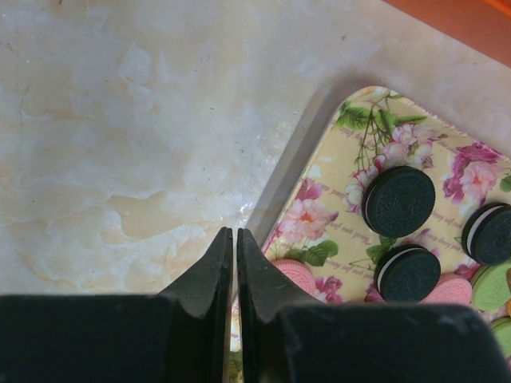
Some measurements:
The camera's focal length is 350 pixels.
<question>Suppose the pink cookie @ [300, 270] was accidentally set down in the black cookie @ [493, 234]'s spot. To return it, should it go left or right in this view?
(a) right
(b) left</question>
<answer>(b)</answer>
<question>For an arm entering from the right edge of the camera's view, which of the pink cookie @ [300, 270] or the black cookie @ [493, 234] is first in line?
(a) the pink cookie
(b) the black cookie</question>
<answer>(b)</answer>
<question>Would shoving the floral tray @ [382, 135] leftward bring it closer to the middle of the picture?
(a) yes
(b) no</question>
<answer>(a)</answer>
<question>Suppose a fan blew on the floral tray @ [382, 135] from the side that faces away from the centre of the picture. Which way would it get pushed, left or right?
(a) right
(b) left</question>
<answer>(b)</answer>
